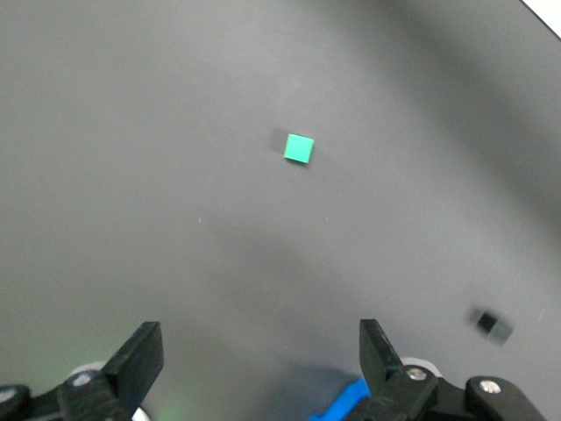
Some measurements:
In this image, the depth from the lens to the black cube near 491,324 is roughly 23.7 inches.
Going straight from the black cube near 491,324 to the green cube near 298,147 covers 18.3 inches.
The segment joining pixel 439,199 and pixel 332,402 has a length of 16.7 inches.
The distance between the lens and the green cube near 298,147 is 20.9 inches.
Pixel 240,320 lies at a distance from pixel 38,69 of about 20.7 inches.
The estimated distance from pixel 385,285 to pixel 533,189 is 11.3 inches.
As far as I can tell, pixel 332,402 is 25.3 inches from the camera.
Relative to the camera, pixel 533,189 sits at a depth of 21.7 inches.
